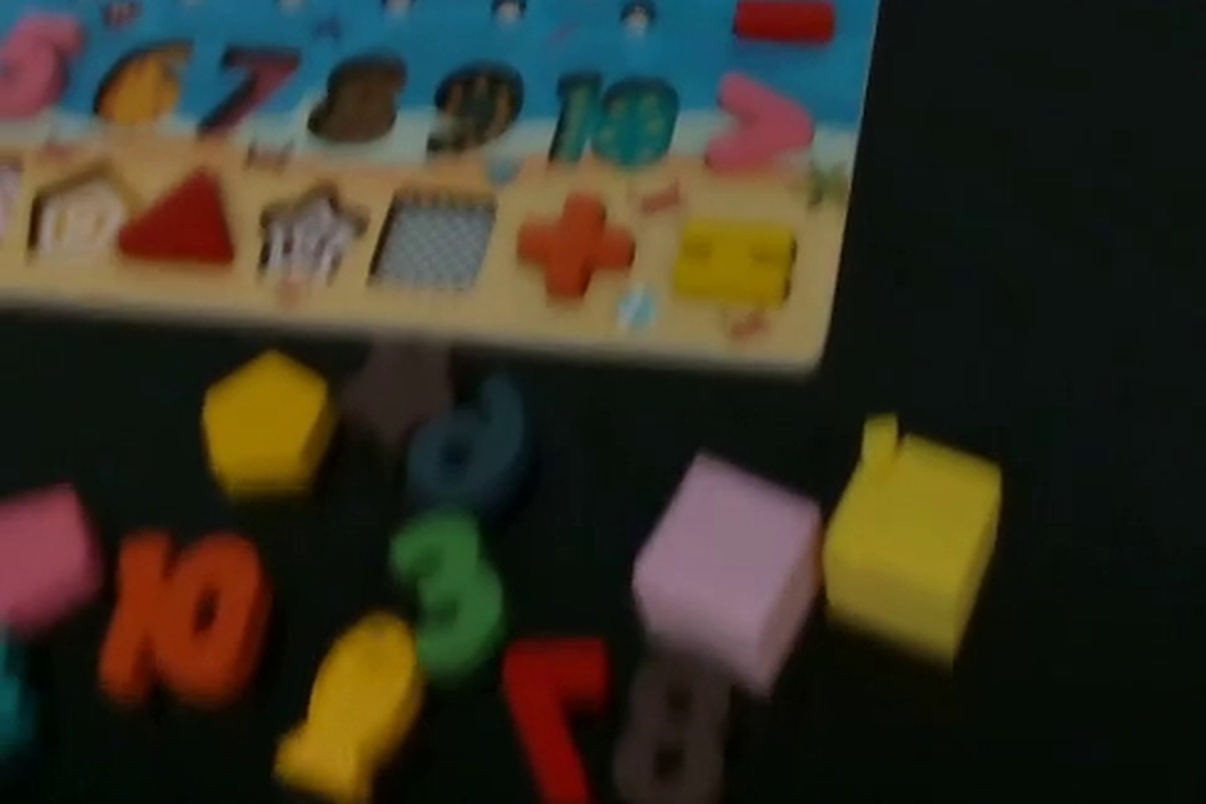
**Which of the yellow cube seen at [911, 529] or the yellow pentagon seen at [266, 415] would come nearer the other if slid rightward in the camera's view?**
the yellow pentagon

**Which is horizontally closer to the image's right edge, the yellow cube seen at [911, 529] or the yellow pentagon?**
the yellow cube

